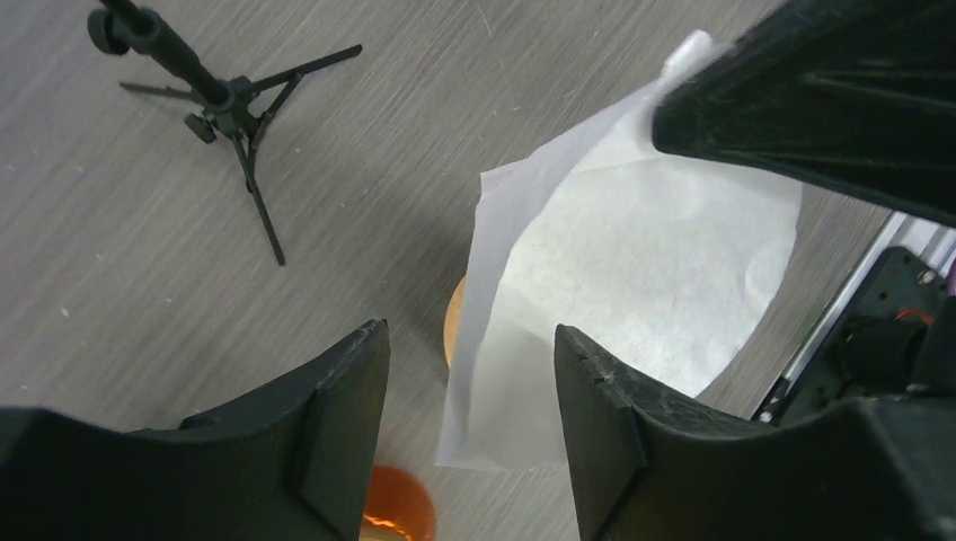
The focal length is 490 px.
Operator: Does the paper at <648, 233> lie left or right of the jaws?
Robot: right
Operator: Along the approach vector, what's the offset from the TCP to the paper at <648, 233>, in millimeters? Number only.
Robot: 16
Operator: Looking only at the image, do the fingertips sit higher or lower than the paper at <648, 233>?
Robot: lower
